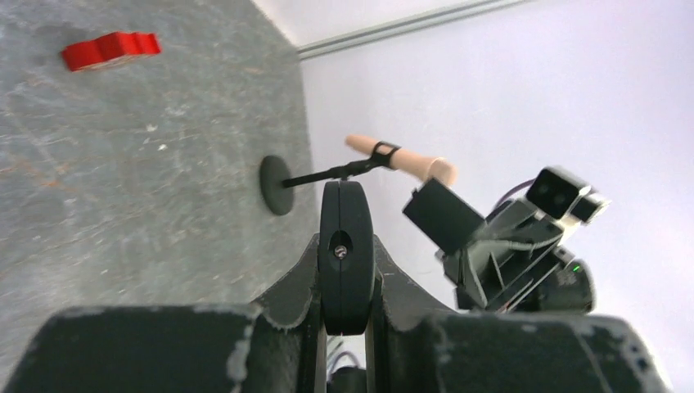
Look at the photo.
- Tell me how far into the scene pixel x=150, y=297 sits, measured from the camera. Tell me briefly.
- Pixel x=150, y=297 lies at roughly 362 mm from the camera.
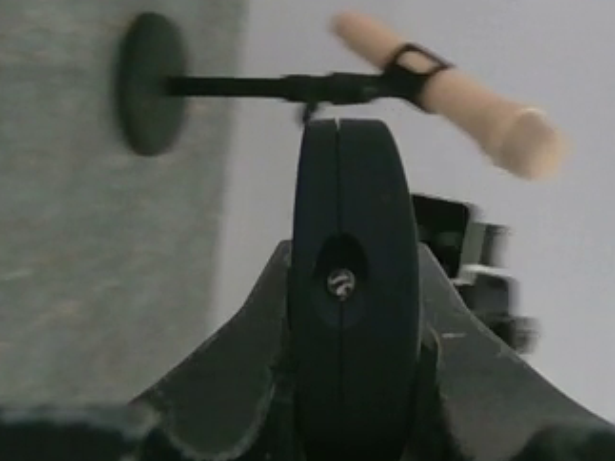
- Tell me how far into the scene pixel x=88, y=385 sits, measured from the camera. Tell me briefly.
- Pixel x=88, y=385 lies at roughly 632 mm from the camera.
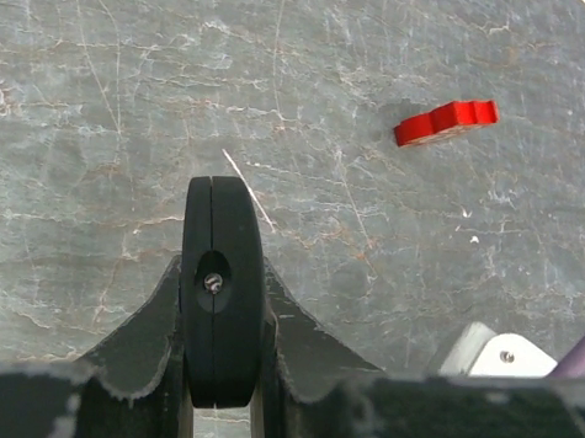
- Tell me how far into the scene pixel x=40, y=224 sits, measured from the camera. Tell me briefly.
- Pixel x=40, y=224 lies at roughly 297 mm from the camera.
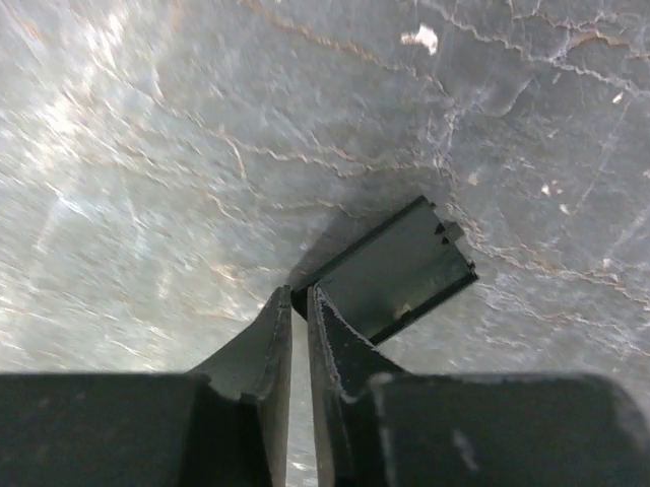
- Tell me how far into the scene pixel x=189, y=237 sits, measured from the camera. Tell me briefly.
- Pixel x=189, y=237 lies at roughly 146 mm from the camera.
